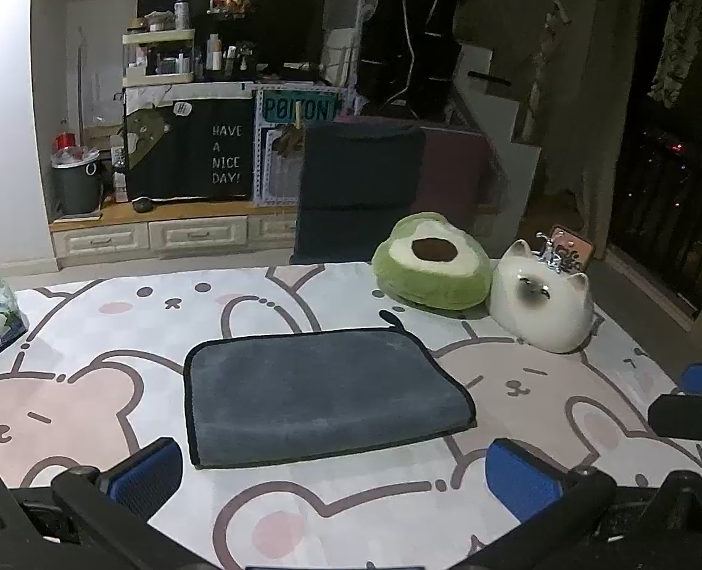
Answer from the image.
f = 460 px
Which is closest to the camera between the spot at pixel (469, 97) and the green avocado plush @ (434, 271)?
the green avocado plush @ (434, 271)
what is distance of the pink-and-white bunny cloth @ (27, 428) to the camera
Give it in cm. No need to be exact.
around 39 centimetres
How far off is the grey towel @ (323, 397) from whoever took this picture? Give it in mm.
around 483 millimetres
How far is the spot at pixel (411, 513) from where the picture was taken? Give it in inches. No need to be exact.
around 15 inches
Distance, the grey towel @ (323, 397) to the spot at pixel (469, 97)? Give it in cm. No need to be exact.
around 209 centimetres
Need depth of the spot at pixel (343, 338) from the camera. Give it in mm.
around 585 millimetres
